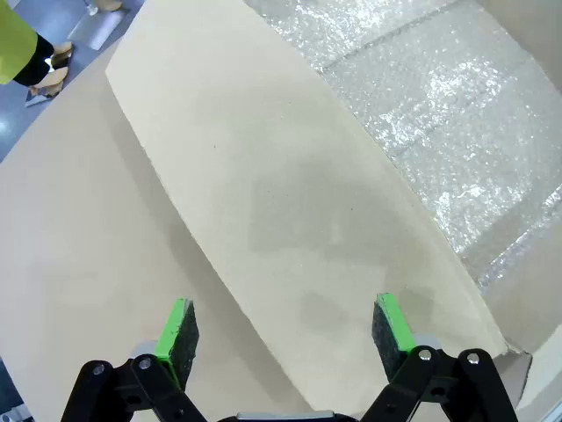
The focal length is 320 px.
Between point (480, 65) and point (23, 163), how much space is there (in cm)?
50.4

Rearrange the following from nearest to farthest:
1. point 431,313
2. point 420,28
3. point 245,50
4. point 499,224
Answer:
point 431,313 < point 245,50 < point 499,224 < point 420,28

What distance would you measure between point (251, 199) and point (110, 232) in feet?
0.542

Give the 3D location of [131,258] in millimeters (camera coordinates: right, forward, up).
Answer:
(-132, 259, -37)

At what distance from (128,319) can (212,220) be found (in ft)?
0.466

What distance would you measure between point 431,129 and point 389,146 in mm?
41

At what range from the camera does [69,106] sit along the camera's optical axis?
0.286m

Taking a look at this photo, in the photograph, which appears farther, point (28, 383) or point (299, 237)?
point (28, 383)

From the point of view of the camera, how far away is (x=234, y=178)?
0.598ft

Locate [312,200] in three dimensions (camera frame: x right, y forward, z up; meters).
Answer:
(0.016, 0.162, 0.008)

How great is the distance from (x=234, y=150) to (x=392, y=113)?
0.136 meters

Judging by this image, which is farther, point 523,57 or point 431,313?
point 523,57

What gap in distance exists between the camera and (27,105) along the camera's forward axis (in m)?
1.279

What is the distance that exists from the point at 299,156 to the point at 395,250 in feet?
0.219

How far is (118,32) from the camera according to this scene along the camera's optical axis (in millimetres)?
1238

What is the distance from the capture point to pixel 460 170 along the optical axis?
225 mm

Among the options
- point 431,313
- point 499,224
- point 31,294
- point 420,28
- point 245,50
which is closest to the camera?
point 431,313

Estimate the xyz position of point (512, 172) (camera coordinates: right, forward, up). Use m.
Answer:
(0.198, 0.219, 0.037)

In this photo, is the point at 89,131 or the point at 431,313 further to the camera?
the point at 89,131

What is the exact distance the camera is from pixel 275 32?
0.503ft

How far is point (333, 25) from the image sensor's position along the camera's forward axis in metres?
0.248

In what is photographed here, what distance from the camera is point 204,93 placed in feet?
0.599

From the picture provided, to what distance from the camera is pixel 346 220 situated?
0.155 metres
